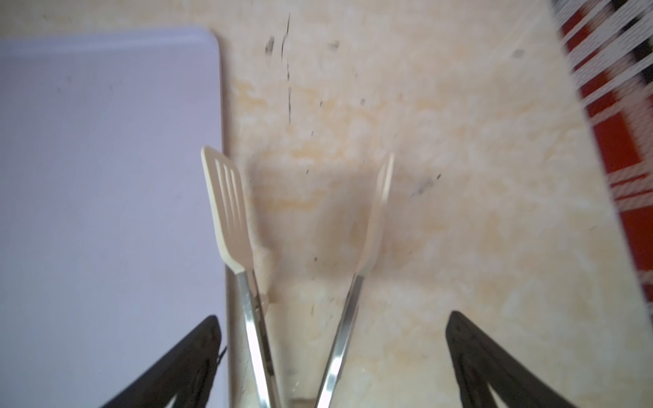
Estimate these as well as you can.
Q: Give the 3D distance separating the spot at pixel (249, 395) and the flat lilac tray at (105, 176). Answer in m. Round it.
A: 0.22 m
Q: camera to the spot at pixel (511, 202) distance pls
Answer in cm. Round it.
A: 23 cm
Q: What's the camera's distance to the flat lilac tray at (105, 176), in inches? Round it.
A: 8 in
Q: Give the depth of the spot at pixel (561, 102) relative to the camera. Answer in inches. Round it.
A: 11 in
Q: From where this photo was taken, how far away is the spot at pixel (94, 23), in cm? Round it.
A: 26 cm
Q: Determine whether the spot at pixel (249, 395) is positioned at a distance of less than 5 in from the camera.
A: no
